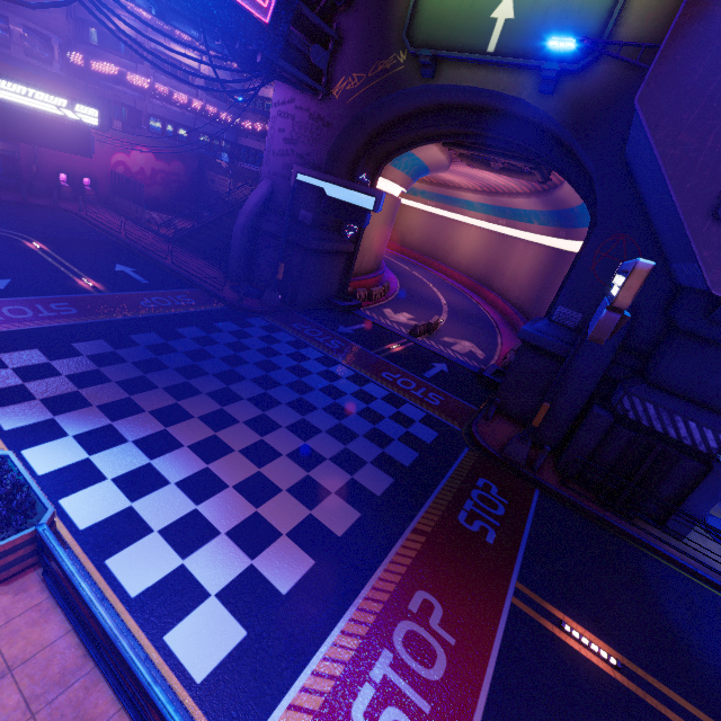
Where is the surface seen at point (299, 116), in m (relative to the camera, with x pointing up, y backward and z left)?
(13.06, -19.30, 3.29)

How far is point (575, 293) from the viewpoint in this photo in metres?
14.3

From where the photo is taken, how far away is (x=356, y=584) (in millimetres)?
7477

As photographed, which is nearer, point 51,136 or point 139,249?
point 51,136

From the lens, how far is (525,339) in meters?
14.9

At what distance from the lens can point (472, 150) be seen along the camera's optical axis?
66.6 ft

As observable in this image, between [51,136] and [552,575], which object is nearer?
[552,575]

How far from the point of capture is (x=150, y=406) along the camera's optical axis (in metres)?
10.5

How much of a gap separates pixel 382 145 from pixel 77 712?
23.9 metres

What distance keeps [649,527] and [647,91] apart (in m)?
12.5

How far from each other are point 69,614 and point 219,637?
226cm

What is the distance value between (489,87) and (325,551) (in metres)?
17.4

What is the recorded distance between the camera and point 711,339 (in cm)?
1082

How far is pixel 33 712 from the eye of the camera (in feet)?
15.0

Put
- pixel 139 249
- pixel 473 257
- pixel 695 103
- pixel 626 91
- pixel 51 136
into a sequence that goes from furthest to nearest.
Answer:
pixel 473 257
pixel 139 249
pixel 626 91
pixel 51 136
pixel 695 103

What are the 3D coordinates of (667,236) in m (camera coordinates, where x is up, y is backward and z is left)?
(3.78, -10.94, -9.31)

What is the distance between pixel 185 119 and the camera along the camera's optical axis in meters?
34.0

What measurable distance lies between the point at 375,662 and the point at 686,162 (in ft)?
40.5

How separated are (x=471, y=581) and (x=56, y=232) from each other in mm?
27881

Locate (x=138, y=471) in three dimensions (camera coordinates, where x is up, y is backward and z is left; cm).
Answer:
(-259, -840, 518)

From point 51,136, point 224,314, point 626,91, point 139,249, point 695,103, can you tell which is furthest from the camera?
point 139,249

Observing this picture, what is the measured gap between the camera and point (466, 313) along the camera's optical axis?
112ft

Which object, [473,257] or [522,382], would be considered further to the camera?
[473,257]
